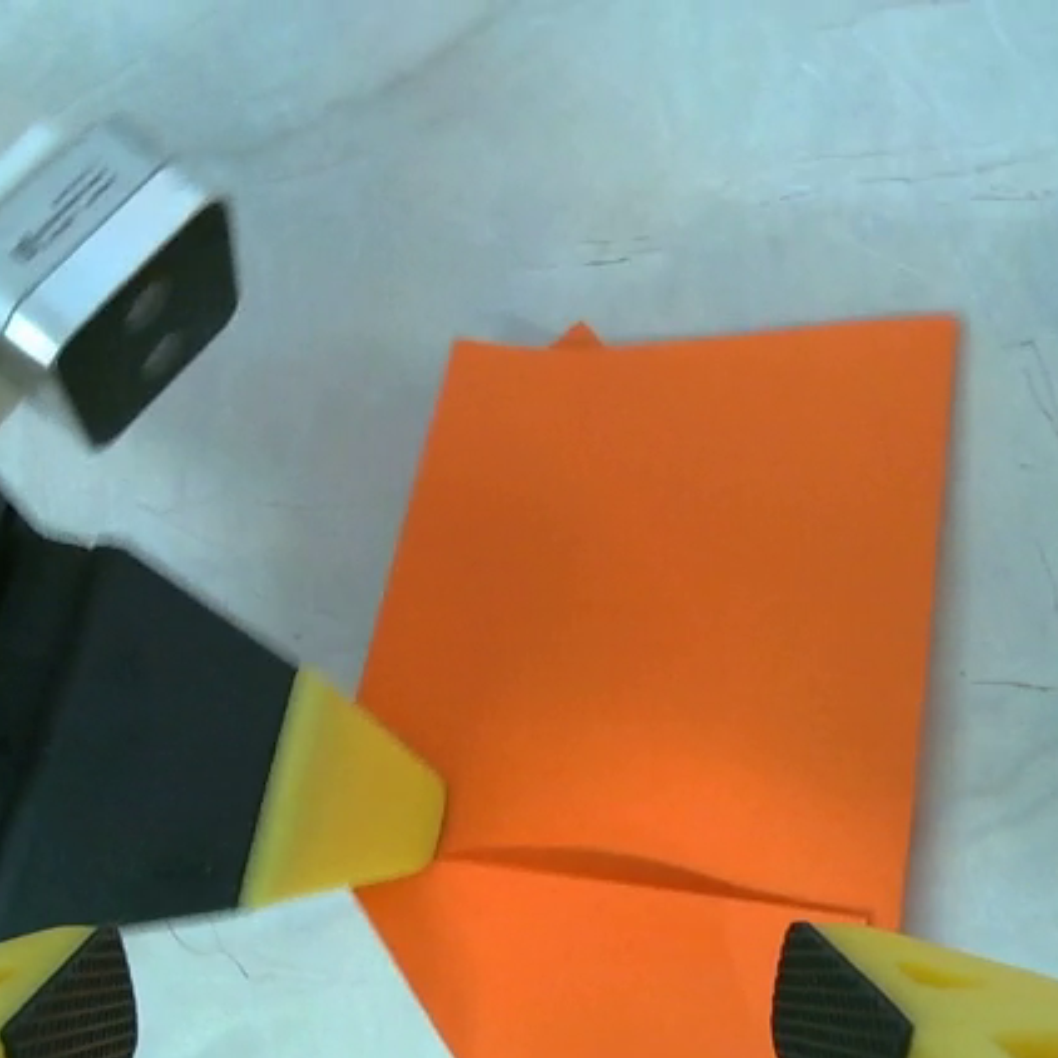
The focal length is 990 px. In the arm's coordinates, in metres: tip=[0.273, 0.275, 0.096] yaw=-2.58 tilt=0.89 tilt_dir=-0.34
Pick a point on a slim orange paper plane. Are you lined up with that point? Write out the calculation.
Slim orange paper plane: pixel (653, 645)
Spot straight below the gripper: (756, 904)
Gap right in the image ≈ -0.016 m
Gap up in the image ≈ 0.043 m
Image right, in the arm's axes = (cos(yaw), sin(yaw)) = (cos(-2.58), sin(-2.58)) = (-0.846, -0.533)
Image up, in the arm's axes = (-sin(yaw), cos(yaw)) = (0.533, -0.846)
Move = gap right × image right + gap up × image up = -0.016 × (-0.846, -0.533) + 0.043 × (0.533, -0.846) = (0.036, -0.028) m
Goal = tip + move = (0.273, 0.275) + (0.036, -0.028) = (0.309, 0.247) m
Distance to move = √(0.036² + (-0.028)²) = 0.046 m
Lined up (within 0.02 m)? 0.046 ≥ 0.02, so no
